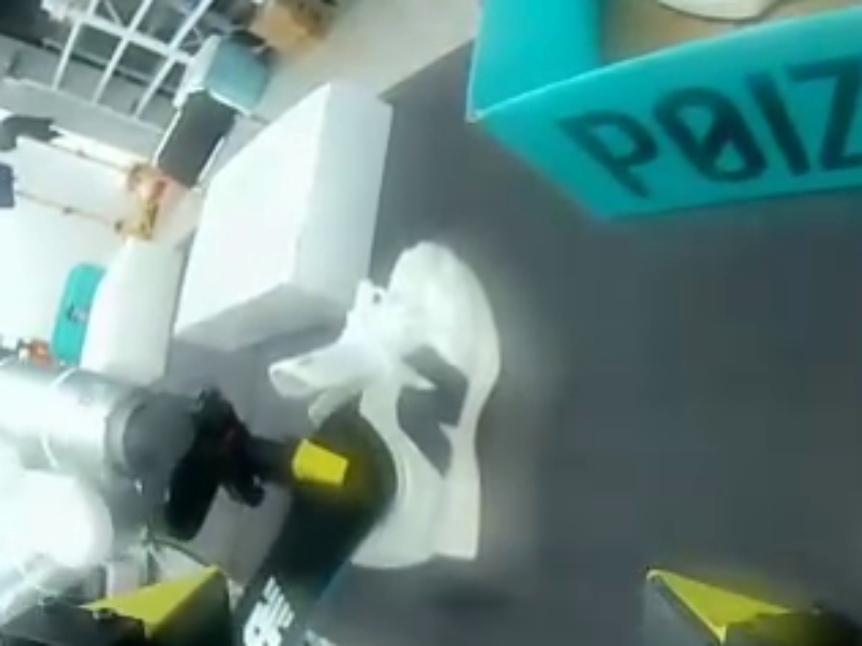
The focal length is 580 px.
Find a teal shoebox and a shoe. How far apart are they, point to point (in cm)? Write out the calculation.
Teal shoebox: at (846, 99), depth ≈ 22.2 cm
Shoe: at (415, 352), depth ≈ 46.5 cm
Difference in the image plane ≈ 26.6 cm
Depth difference = 46.5 − 22.2 = 24.3 cm
Straight-line distance = √(difference in the image plane² + depth difference²) = √(26.6² + 24.3²) = 36.0 cm
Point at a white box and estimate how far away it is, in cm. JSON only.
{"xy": [287, 216], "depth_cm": 62.3}
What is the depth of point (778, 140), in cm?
27.7
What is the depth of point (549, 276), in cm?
47.0
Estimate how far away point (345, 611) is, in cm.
56.6
